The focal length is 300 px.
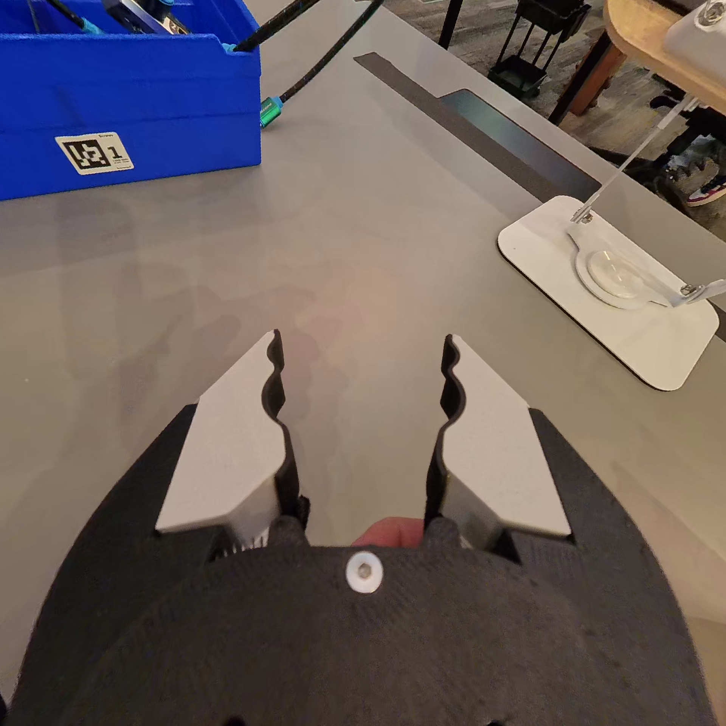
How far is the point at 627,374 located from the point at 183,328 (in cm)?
38.9

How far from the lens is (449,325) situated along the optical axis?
0.275m

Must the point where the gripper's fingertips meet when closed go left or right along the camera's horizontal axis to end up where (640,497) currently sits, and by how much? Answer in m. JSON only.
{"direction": "right", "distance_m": 0.215}

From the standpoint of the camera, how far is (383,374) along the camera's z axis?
0.798ft

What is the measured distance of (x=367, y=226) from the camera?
30.9 centimetres

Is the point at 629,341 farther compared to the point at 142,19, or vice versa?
the point at 629,341

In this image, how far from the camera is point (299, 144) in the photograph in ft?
1.126

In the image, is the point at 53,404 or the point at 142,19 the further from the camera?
the point at 142,19

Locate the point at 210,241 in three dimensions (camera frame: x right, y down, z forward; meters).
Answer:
(-0.134, -0.107, 0.267)

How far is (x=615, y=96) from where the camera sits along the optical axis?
7.447 ft

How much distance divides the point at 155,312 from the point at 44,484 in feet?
0.410

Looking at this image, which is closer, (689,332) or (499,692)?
(499,692)

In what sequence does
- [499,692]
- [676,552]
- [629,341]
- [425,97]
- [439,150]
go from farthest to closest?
[425,97]
[439,150]
[629,341]
[676,552]
[499,692]

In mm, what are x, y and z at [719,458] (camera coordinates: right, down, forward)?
(309, 83, 264)

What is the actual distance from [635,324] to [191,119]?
1.491 ft

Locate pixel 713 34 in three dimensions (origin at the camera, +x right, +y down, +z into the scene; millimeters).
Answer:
(200, -187, 173)

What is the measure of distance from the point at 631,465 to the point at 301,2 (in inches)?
16.12

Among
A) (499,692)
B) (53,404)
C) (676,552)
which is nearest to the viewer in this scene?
(499,692)

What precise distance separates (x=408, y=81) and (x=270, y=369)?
545mm

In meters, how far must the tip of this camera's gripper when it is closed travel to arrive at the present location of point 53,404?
0.205

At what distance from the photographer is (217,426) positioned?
0.082 meters

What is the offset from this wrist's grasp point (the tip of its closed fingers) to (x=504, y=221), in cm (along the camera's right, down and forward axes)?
(16.3, -14.8, 19.7)

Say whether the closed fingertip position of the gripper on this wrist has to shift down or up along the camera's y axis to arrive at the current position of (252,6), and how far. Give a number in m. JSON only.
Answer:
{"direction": "up", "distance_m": 0.523}

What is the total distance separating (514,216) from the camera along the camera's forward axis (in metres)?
0.356

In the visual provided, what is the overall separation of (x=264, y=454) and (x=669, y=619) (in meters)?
0.079

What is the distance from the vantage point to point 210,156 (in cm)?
28.7

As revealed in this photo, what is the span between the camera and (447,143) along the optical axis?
15.61 inches
